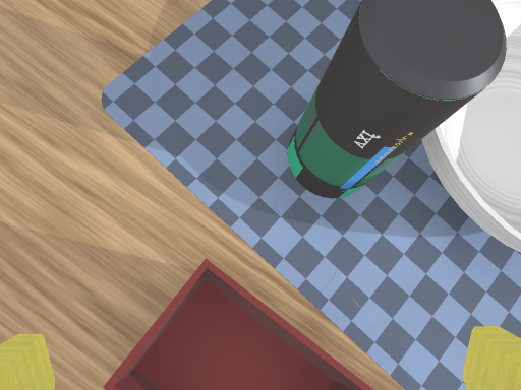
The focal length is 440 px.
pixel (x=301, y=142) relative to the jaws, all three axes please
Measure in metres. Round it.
right 0.02 m / up 0.01 m / forward 0.14 m

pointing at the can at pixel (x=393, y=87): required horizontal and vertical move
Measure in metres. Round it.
right 0.05 m / up 0.05 m

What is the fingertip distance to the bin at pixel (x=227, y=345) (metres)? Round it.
0.14 m

